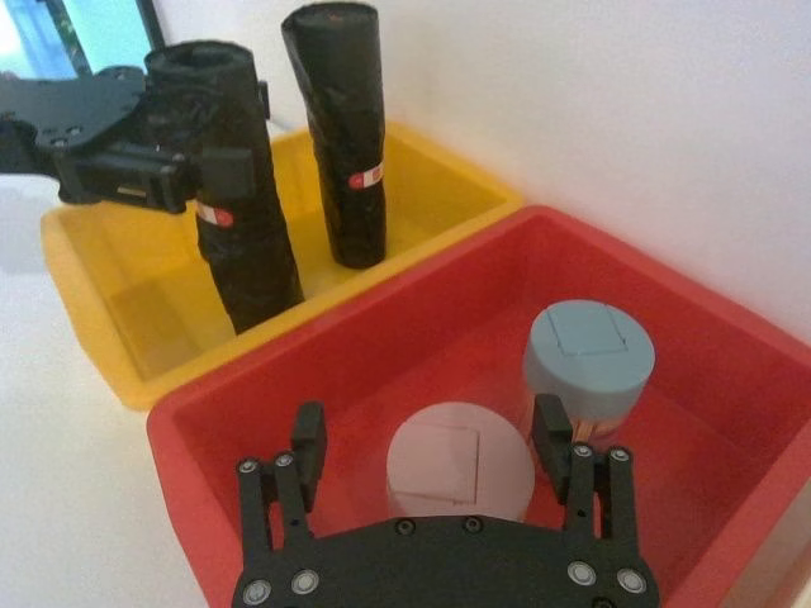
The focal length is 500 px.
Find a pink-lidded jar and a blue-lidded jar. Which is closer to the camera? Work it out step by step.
Pink-lidded jar: at (458, 464), depth ~ 15.9 cm
Blue-lidded jar: at (589, 356), depth ~ 18.9 cm
Depths: 15.9 < 18.9
Closer: pink-lidded jar
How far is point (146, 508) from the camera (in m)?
0.232
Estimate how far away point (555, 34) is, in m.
0.260
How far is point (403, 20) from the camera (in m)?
0.337
